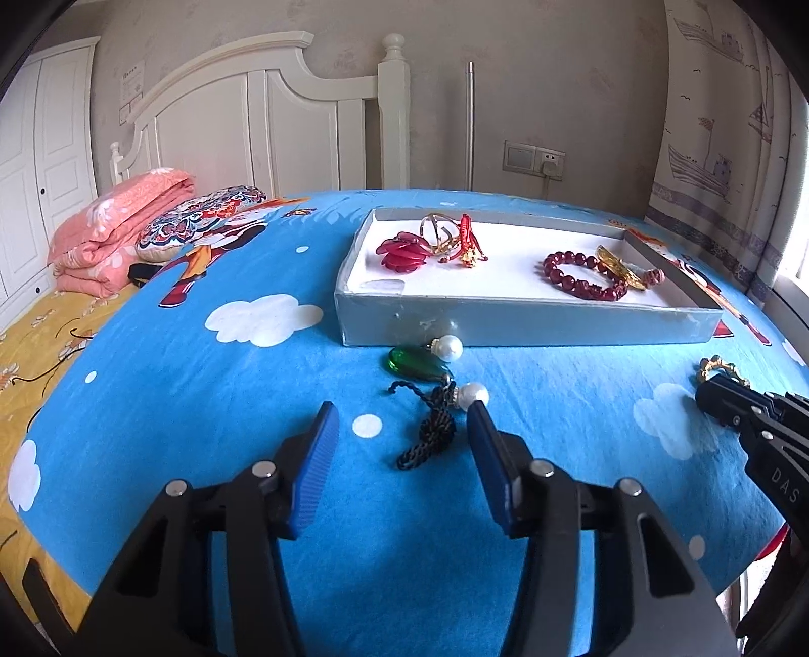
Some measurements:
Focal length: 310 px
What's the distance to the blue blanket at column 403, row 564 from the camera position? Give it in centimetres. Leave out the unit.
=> 8.1
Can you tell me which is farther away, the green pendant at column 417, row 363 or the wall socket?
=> wall socket
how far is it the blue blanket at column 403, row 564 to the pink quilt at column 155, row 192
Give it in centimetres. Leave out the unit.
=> 120.1
